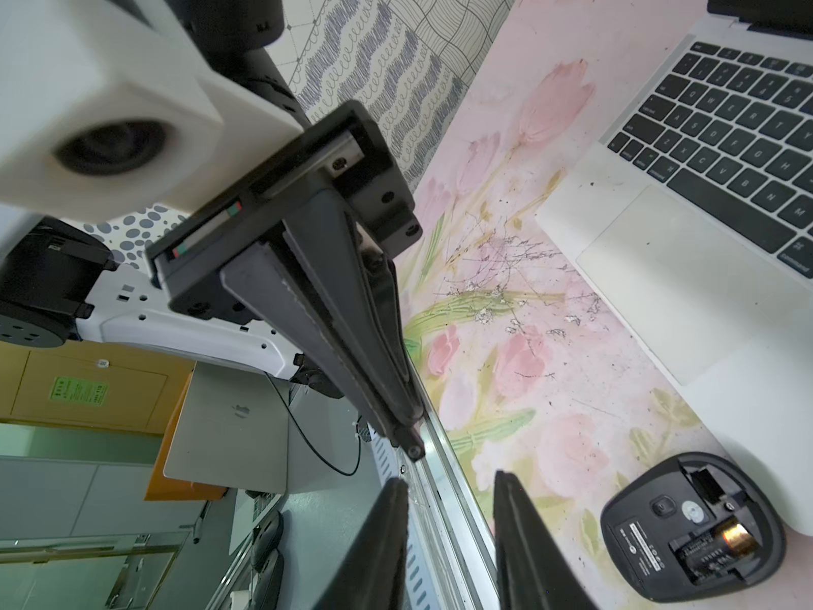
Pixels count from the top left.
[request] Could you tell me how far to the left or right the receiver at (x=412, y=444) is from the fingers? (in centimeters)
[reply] Left: 1.3 centimetres.
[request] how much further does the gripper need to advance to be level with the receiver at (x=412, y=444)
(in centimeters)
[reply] 2.5 centimetres.
